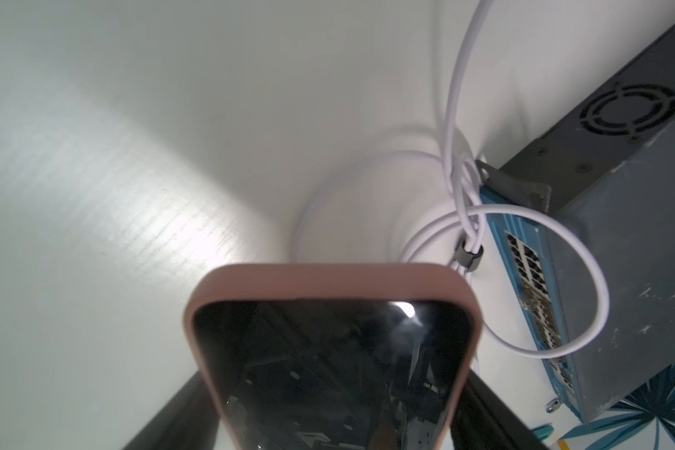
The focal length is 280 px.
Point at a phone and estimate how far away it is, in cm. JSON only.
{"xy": [304, 397], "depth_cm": 8.4}
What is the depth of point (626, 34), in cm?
15.7
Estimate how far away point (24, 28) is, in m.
0.084
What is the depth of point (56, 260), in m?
0.116
